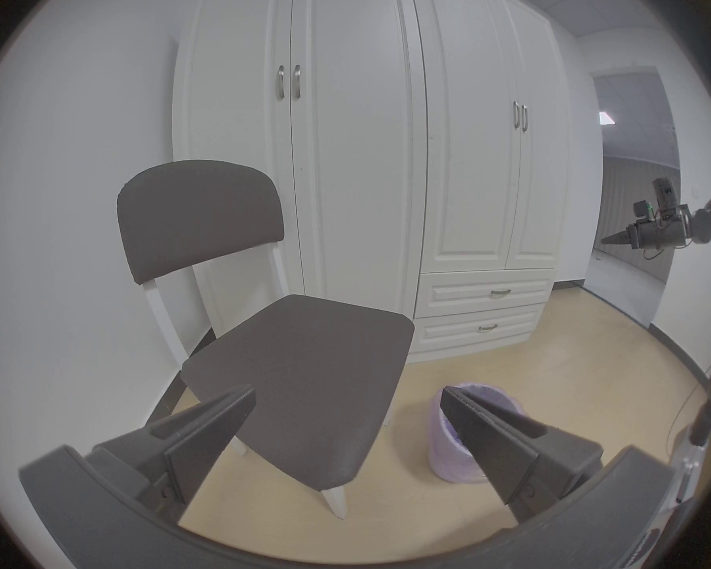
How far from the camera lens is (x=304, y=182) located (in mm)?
548

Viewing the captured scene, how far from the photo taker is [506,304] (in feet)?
2.689

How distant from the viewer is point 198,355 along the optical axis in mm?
328

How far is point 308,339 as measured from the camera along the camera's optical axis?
0.393m

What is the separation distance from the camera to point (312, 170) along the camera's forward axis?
537 mm

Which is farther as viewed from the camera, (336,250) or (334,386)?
(336,250)

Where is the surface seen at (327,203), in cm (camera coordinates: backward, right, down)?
(-58.1, -8.1, -24.0)

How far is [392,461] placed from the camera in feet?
1.644

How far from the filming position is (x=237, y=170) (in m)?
0.392

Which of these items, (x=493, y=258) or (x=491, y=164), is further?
(x=493, y=258)

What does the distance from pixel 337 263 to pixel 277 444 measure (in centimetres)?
53.4

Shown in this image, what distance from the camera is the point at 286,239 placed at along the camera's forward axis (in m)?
0.608

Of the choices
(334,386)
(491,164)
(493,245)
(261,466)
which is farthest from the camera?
(493,245)

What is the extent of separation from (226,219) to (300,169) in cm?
27.1

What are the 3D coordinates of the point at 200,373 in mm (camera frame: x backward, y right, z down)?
(-291, -275, 159)

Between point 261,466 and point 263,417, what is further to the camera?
point 261,466

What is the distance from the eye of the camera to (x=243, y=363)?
12.68 inches

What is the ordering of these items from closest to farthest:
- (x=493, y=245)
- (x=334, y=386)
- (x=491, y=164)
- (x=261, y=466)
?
(x=334, y=386) → (x=261, y=466) → (x=491, y=164) → (x=493, y=245)

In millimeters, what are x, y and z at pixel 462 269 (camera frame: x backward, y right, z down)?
(-724, 402, -59)

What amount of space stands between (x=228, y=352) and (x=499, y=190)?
94.1 cm

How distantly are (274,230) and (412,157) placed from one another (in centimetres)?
45.8

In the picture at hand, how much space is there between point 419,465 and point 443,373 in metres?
0.435

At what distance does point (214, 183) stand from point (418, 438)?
90.4 cm
